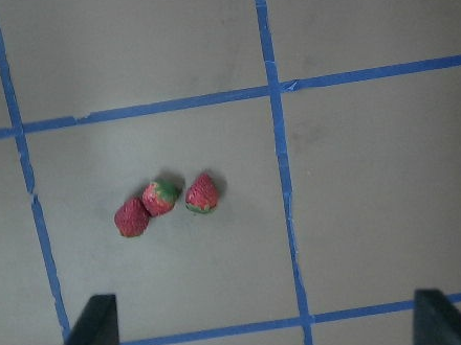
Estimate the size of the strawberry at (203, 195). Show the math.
Real size ~ 3.2 cm
Opposite edges: (192, 210), (213, 183)
Apparent size = sqrt((213 - 192)**2 + (210 - 183)**2) = 34 px
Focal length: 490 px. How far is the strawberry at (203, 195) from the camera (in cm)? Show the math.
Distance = focal length * real size / apparent size = 490 * 3.2 / 34 = 46.1 cm
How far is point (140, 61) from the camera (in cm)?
44.8
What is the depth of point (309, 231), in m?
0.477
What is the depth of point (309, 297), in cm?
49.0
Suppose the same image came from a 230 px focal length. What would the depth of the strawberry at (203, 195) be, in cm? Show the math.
Distance = focal length * real size / apparent size = 230 * 3.2 / 34 = 21.6 cm
